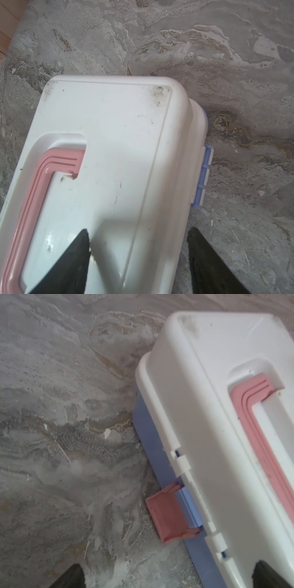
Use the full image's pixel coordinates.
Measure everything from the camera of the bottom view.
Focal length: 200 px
(1) Robot, is the pink latch @ (167, 518) under 2 inches from your finger tips? Answer yes or no.
Solution: no
